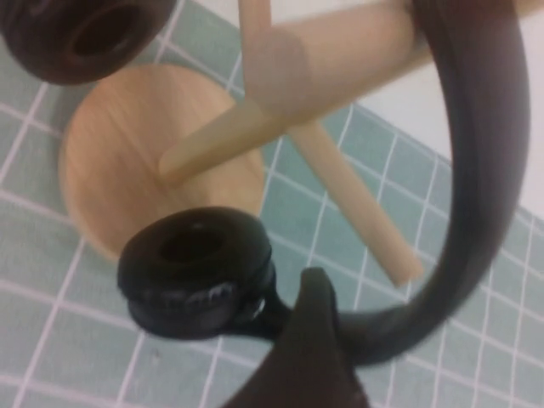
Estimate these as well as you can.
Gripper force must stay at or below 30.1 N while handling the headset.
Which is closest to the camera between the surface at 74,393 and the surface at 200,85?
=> The surface at 74,393.
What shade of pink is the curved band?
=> It's black, not pink.
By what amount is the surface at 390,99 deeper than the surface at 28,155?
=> Approx. 11.7 cm.
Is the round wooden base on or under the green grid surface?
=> On
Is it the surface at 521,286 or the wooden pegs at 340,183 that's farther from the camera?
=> The surface at 521,286.
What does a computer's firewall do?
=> Filters network traffic
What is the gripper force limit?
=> The gripper force limit is 30.1 N.
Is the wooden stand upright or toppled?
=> Upright
